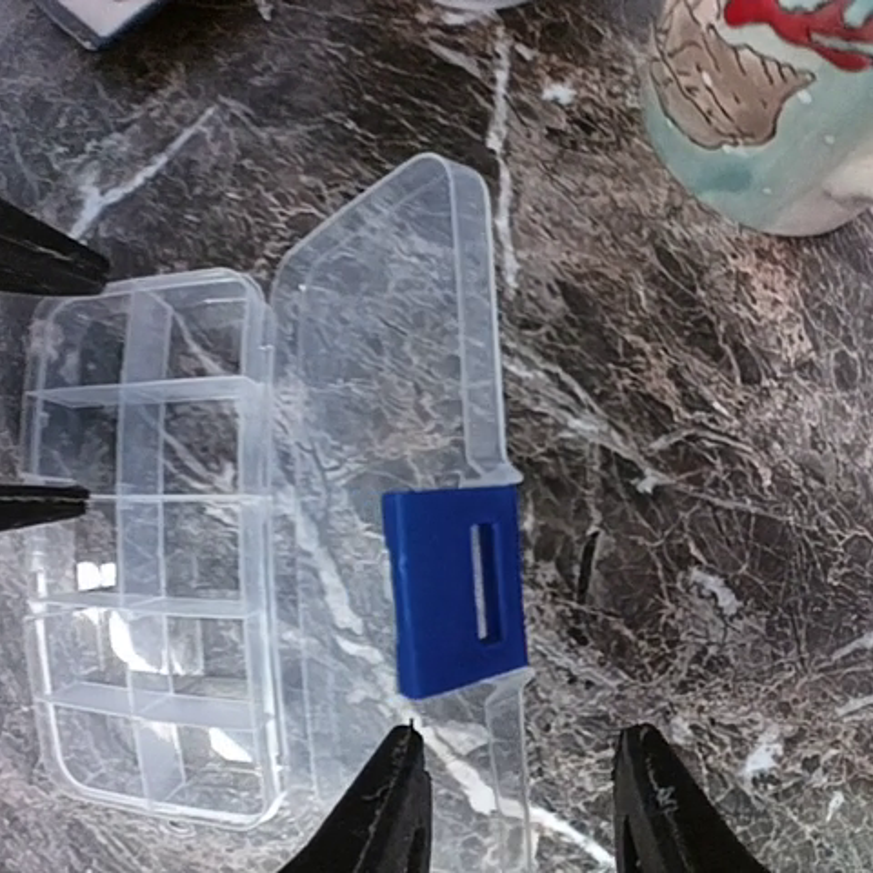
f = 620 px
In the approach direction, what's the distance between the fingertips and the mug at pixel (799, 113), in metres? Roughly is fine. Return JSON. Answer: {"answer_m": 0.05}
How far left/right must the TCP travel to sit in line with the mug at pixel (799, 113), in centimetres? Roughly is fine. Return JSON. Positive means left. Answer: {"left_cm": -5}
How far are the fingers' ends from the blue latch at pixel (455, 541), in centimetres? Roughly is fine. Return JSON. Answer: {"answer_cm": 4}
